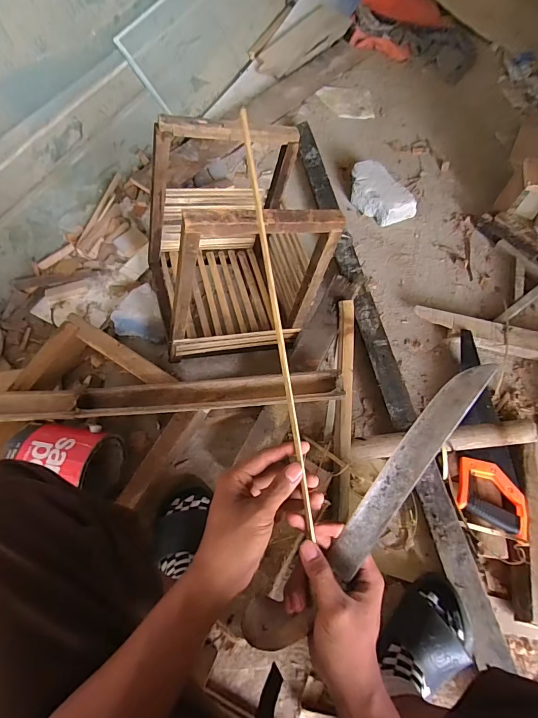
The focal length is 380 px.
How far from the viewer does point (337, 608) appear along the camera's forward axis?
1.069 ft

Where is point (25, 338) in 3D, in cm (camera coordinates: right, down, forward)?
(-59.4, -5.0, 91.9)

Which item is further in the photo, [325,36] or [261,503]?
[325,36]

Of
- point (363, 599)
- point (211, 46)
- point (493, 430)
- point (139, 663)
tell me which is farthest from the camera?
point (211, 46)

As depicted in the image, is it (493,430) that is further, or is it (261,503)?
(493,430)

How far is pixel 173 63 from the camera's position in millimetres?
1220

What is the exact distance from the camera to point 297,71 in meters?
1.381

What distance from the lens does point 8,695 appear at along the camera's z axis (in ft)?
0.943

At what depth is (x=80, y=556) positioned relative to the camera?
1.172 feet

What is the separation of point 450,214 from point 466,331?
433 mm

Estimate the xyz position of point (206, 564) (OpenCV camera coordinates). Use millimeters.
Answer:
(-54, 178, 325)

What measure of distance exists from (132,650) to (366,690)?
0.656 feet

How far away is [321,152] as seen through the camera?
1177 mm

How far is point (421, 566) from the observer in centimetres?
69.1

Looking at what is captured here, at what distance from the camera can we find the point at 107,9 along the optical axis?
106.0cm

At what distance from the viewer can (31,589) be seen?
0.314 meters

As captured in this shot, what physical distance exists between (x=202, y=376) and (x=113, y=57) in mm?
992

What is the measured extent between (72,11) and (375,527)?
1384mm

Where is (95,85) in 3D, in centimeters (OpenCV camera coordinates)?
(-49.5, -78.3, 107.6)

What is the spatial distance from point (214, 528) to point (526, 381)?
84.4 centimetres

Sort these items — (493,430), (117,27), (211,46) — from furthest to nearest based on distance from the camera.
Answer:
(211,46)
(117,27)
(493,430)

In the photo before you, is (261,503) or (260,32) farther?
(260,32)

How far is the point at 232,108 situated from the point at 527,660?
163.3cm
